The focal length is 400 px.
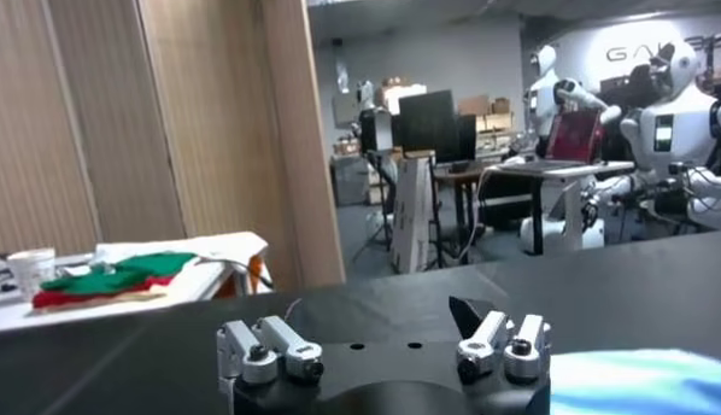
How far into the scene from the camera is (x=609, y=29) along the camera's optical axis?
6.598m

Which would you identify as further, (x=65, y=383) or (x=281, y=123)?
(x=281, y=123)

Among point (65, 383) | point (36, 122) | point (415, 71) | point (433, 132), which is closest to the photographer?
point (65, 383)

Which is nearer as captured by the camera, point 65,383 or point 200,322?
point 65,383

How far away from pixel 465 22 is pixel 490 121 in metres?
1.735

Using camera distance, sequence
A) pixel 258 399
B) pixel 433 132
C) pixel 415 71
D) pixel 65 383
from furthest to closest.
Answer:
1. pixel 415 71
2. pixel 433 132
3. pixel 65 383
4. pixel 258 399

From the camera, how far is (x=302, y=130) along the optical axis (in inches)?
64.07

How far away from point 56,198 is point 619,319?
2.195 m

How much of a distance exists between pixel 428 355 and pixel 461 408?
0.122 feet

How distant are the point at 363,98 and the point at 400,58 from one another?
3.541 metres

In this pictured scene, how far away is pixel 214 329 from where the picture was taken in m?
0.532

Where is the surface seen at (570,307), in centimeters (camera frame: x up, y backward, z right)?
(-11.9, -46.9, 25.2)

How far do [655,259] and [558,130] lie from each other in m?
1.527

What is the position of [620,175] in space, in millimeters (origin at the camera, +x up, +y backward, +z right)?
(175, -2150, 1425)

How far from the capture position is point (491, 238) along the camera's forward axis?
367.9 centimetres

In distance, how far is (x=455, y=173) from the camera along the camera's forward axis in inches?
95.78

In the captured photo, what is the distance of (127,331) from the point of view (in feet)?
1.851

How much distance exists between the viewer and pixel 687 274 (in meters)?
0.517

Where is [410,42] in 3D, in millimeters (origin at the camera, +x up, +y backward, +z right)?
(2880, -6956, 875)

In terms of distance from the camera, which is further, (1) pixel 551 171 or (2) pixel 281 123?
(2) pixel 281 123

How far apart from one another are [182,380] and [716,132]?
2.093 metres

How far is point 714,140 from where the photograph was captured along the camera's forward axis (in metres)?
1.621

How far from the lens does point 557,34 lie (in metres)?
6.778
